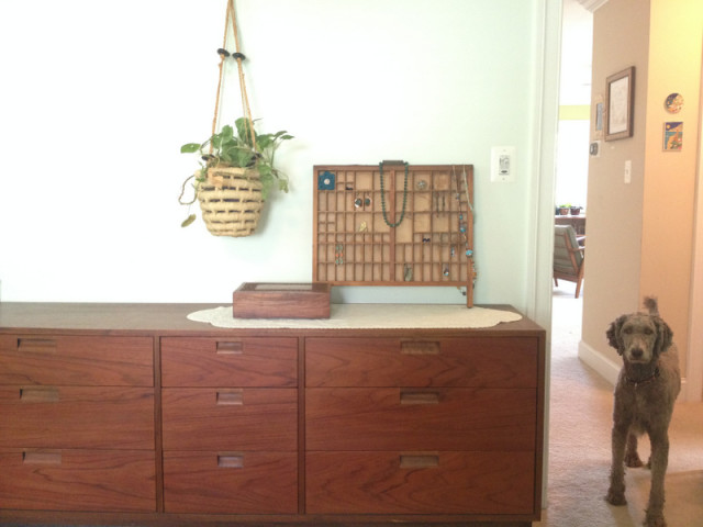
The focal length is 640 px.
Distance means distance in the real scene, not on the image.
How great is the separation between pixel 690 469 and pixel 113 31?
9.30 ft

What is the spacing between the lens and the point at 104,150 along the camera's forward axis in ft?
7.52

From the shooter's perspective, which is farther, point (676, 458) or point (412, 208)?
point (676, 458)

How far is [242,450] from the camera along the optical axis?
194 cm

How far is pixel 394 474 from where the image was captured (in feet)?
6.36

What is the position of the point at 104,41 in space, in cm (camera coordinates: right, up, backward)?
(-87, 79, -225)

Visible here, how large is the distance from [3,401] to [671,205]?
322 cm

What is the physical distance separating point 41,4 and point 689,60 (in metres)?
3.09

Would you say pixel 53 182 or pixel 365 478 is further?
pixel 53 182

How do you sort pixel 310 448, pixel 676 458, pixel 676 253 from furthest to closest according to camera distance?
pixel 676 253 → pixel 676 458 → pixel 310 448

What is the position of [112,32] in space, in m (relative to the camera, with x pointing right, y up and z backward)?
(-0.84, 0.82, -2.25)

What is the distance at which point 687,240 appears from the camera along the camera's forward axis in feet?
11.3

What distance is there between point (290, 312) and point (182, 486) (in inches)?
24.6

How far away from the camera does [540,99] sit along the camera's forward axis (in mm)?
2195

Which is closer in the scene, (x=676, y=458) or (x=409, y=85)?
(x=409, y=85)

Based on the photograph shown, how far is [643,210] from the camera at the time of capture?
11.2 ft

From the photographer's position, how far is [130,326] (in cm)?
195

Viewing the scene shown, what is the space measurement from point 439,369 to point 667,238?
2133 millimetres

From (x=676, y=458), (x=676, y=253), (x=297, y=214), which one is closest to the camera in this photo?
(x=297, y=214)

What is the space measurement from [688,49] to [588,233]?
1.26 meters

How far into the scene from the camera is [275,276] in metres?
2.33

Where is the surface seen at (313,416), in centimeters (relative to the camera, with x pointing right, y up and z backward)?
(-11, -46, -192)

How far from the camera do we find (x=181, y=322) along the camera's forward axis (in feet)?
6.59
